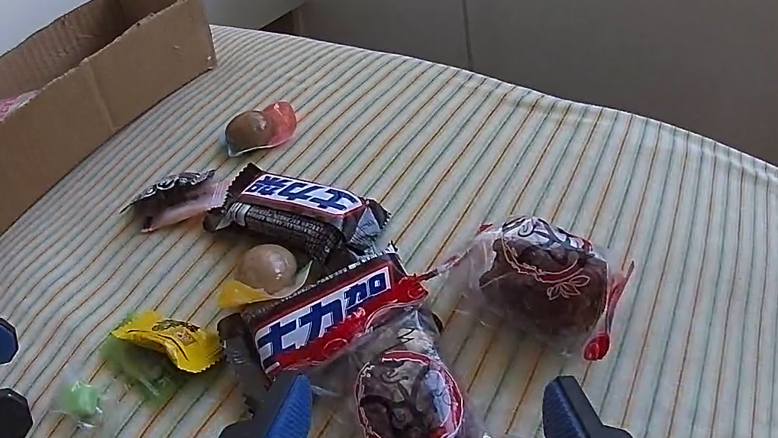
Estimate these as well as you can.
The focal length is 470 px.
Check the length of the red-wrapped snack seen at (527, 271).
2.2 inches
How far is the red-wrapped snack seen at (527, 271) from where the picture was taken?
6.1 inches
Before I do anything, I need to know how wide the red-wrapped snack seen at (527, 271) is.
1.5 inches
